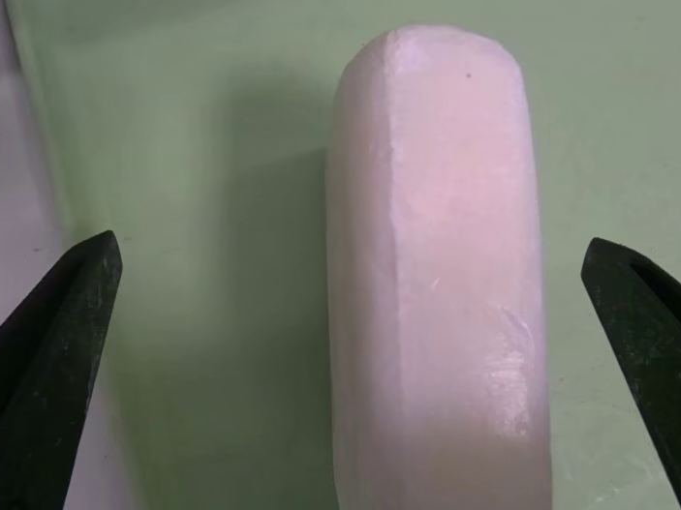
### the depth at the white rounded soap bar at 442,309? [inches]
3.5 in

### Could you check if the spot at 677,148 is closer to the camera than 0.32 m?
yep

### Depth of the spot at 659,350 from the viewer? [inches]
4.0 in

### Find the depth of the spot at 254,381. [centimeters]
14.4 cm

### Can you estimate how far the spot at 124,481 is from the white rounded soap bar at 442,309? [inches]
3.7 in

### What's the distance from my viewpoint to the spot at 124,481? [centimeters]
14.0 cm

